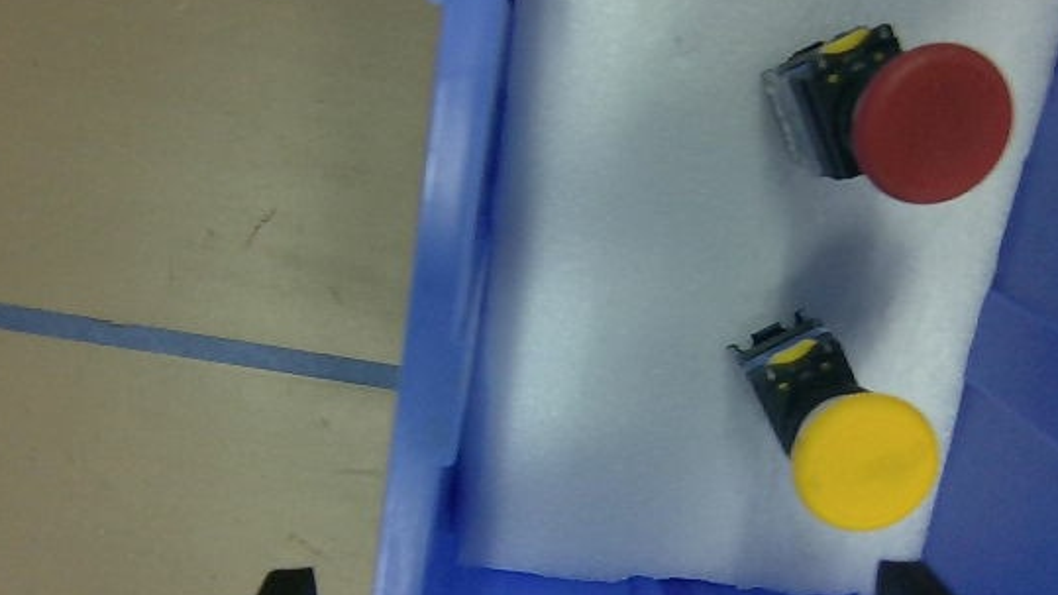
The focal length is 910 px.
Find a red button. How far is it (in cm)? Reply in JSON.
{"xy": [933, 116], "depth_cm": 21.4}
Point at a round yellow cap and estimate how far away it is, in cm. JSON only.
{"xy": [868, 450], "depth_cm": 23.3}
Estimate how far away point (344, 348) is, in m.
0.34
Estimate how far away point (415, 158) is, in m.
0.32
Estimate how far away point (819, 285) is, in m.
0.30
